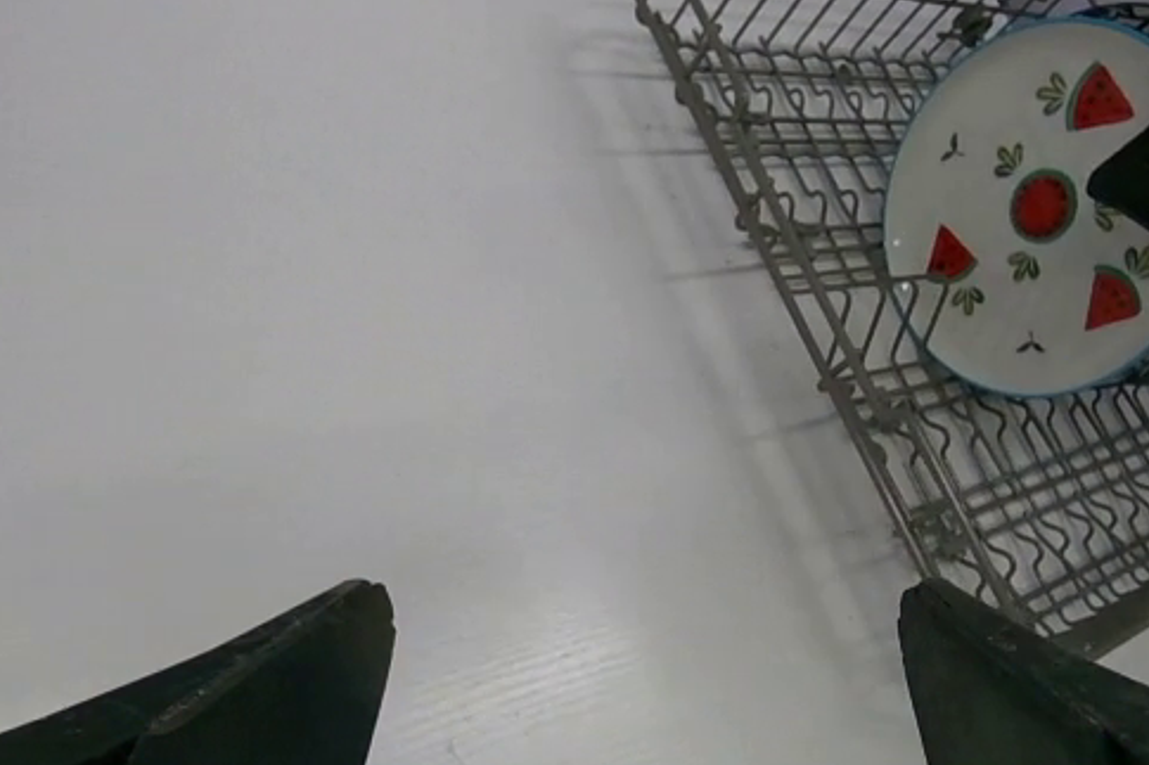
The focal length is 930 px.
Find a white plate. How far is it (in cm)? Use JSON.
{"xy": [1067, 294], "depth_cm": 51.6}
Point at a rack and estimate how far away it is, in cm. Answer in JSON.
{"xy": [1088, 510], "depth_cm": 59.6}
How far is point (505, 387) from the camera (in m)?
0.434
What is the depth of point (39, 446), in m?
0.331
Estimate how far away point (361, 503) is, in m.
0.380
